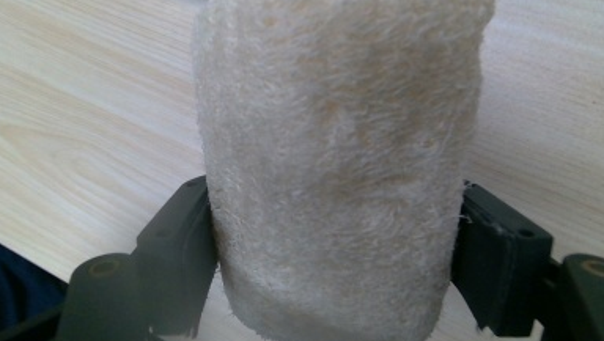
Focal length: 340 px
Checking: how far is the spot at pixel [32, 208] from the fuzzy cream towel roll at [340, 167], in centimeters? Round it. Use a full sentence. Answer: The straight-line distance between the spot at pixel [32, 208] and the fuzzy cream towel roll at [340, 167] is 21 centimeters.
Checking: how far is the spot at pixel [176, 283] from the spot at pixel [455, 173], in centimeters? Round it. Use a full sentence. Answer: The straight-line distance between the spot at pixel [176, 283] and the spot at pixel [455, 173] is 6 centimeters.
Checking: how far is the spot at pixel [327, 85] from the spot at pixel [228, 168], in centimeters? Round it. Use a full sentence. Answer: The straight-line distance between the spot at pixel [327, 85] and the spot at pixel [228, 168] is 3 centimeters.
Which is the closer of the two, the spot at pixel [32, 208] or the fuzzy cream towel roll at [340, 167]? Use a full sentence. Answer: Between the spot at pixel [32, 208] and the fuzzy cream towel roll at [340, 167], the one more in the foreground is the fuzzy cream towel roll at [340, 167].
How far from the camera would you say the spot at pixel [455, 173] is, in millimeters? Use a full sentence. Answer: The range from the camera to the spot at pixel [455, 173] is 66 millimeters.
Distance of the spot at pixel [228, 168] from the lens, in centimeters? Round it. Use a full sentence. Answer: In this image, the depth of the spot at pixel [228, 168] is roughly 7 centimeters.
